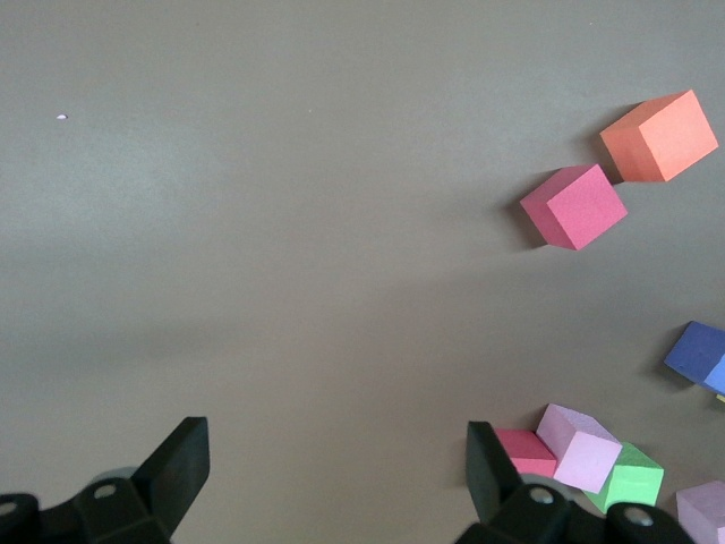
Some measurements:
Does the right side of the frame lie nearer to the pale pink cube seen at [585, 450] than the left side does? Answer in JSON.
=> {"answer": "yes"}
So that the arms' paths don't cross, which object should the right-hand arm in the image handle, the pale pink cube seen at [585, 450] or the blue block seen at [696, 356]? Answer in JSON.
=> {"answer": "the blue block"}
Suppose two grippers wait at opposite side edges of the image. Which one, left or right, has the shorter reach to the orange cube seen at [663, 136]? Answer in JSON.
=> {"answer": "right"}
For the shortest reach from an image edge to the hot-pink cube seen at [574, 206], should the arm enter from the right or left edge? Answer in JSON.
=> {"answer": "right"}
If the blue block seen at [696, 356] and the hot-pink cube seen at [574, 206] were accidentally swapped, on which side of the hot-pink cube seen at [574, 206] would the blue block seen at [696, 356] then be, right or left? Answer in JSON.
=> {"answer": "left"}
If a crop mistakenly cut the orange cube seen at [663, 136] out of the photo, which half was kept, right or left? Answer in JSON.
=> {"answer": "left"}
